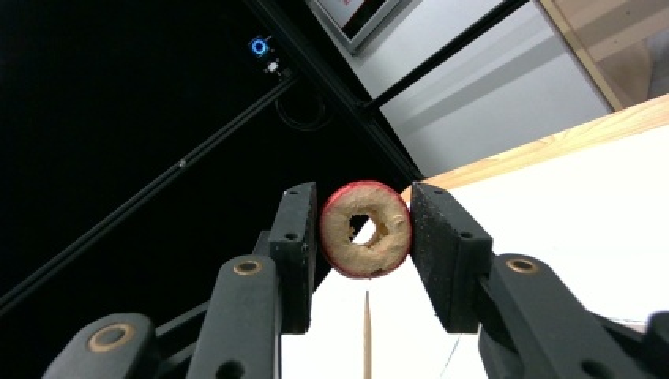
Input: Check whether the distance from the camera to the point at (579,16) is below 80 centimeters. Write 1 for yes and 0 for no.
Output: 0
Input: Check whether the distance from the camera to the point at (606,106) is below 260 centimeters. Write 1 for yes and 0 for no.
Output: 1
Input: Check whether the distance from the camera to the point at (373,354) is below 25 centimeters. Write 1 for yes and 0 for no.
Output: 0
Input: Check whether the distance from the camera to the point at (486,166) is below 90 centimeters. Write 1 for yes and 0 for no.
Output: 1
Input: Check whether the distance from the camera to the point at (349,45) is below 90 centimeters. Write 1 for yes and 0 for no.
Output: 0
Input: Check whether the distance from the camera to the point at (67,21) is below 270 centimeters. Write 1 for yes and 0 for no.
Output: 1
